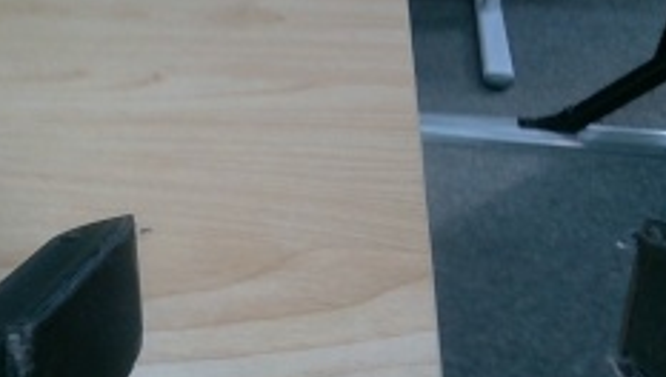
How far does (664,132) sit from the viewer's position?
4.444 feet

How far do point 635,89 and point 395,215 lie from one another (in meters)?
1.232

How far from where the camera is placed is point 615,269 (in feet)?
3.522

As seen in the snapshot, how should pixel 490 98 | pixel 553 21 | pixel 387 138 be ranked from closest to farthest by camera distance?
1. pixel 387 138
2. pixel 490 98
3. pixel 553 21

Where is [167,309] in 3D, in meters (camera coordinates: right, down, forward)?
(-0.046, 0.034, 0.170)

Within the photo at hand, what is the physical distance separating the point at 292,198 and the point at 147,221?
0.048 meters

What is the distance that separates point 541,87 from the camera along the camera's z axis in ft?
5.052

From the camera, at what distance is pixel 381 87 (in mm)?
269

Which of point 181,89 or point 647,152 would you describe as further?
point 647,152

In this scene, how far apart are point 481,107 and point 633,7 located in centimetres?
82.1

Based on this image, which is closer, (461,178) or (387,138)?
(387,138)

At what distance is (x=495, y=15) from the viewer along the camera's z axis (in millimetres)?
1732

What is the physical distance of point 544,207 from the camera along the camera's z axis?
47.15 inches

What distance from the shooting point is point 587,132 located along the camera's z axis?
53.66 inches

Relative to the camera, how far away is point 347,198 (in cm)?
21.1

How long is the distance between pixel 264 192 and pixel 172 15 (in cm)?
14.7

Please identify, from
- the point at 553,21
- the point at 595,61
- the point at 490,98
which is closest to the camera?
the point at 490,98

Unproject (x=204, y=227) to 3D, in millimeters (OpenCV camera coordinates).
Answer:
(-41, 12, 197)

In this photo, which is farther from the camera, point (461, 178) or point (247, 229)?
point (461, 178)

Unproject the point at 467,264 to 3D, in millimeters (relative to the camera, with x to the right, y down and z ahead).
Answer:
(231, 131, 1070)

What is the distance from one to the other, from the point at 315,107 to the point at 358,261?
0.087 metres

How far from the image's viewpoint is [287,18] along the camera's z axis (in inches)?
12.51

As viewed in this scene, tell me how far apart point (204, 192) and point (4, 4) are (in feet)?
0.625
